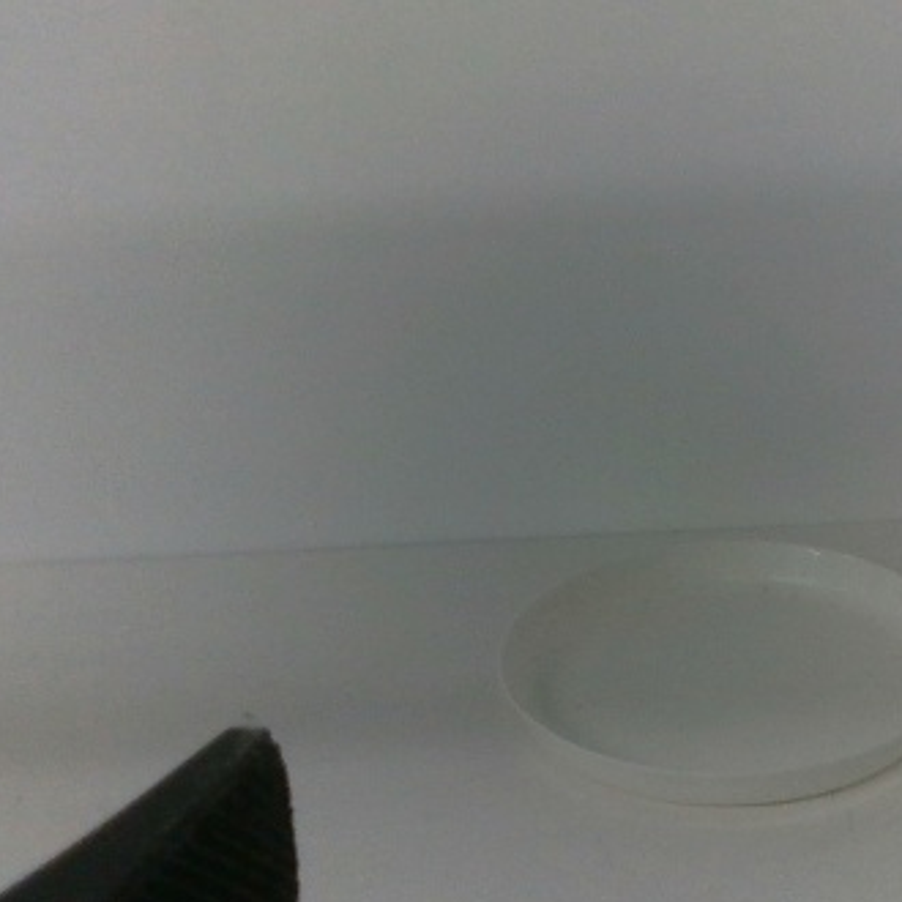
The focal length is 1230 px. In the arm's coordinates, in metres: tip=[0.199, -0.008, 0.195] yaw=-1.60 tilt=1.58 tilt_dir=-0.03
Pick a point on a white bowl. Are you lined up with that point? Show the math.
White bowl: pixel (731, 665)
Spot straight below the gripper: below the picture
Error right in the picture ≈ 0.034 m
Error up in the picture ≈ 0.365 m
Picture right, in the arm's axes = (cos(yaw), sin(yaw)) = (cos(-1.60), sin(-1.60)) = (-0.029, -1.000)
Picture up, in the arm's axes = (-sin(yaw), cos(yaw)) = (1.000, -0.029)
Move = error right × picture right + error up × picture up = 0.034 × (-0.029, -1.000) + 0.365 × (1.000, -0.029) = (0.364, -0.045) m
Target = tip + move = (0.199, -0.008) + (0.364, -0.045) = (0.563, -0.053) m
Length of the move = √(0.364² + (-0.045)²) = 0.367 m
Lined up (within 0.02 m)? 0.367 ≥ 0.02, so no
